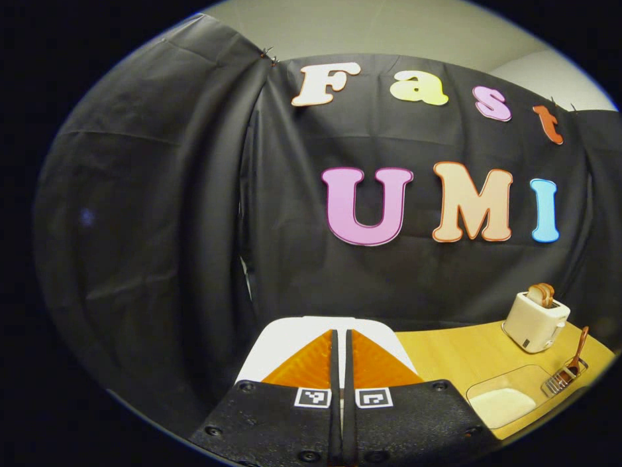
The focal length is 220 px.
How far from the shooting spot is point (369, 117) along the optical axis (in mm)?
640

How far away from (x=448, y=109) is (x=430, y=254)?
636mm

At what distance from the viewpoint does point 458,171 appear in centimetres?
55.0

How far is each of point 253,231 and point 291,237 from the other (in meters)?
0.139

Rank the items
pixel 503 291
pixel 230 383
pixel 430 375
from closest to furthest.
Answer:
pixel 430 375
pixel 503 291
pixel 230 383

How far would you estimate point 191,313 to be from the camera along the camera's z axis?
0.522 m

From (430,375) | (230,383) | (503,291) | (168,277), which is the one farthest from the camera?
(230,383)

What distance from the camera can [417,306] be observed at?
65.7 centimetres

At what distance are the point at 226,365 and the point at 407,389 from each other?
32.70 inches

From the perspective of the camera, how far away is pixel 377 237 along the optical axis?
2.229ft

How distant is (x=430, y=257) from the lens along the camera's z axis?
24.65 inches

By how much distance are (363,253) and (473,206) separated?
42.7cm

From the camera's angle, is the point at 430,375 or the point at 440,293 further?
the point at 440,293

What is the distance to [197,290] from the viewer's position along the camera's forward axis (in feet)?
1.844

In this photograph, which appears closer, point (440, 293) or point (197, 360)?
point (197, 360)

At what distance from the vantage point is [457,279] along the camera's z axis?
60.2 cm

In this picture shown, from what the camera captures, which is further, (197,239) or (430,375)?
(197,239)

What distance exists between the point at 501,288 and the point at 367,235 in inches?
23.61

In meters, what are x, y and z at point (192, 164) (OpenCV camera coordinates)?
(-0.348, -0.222, 0.511)

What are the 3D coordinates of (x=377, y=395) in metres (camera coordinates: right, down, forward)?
(0.024, 0.076, 0.059)

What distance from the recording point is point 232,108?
0.612m

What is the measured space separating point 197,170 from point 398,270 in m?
0.742

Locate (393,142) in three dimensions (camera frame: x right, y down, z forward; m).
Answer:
(0.269, -0.356, 0.624)
